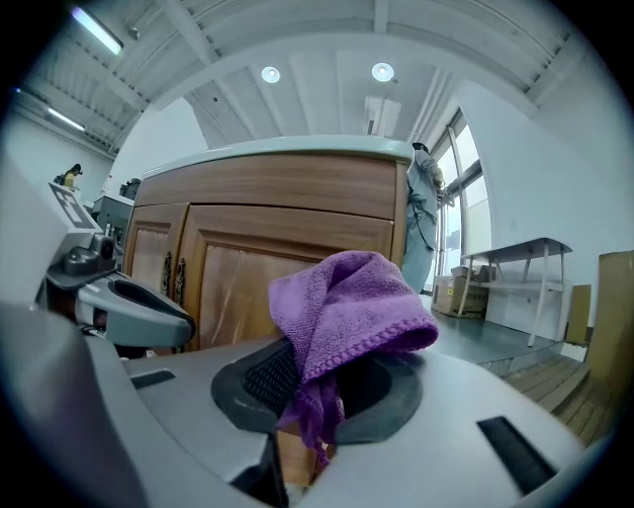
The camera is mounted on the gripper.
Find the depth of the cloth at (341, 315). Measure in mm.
80 mm.
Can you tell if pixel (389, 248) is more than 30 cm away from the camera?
No.
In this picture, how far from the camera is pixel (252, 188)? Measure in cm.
17.4 cm.
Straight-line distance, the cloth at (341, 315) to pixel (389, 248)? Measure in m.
0.101 m.
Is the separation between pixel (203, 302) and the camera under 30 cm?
Yes.
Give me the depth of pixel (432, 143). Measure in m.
3.361 m.
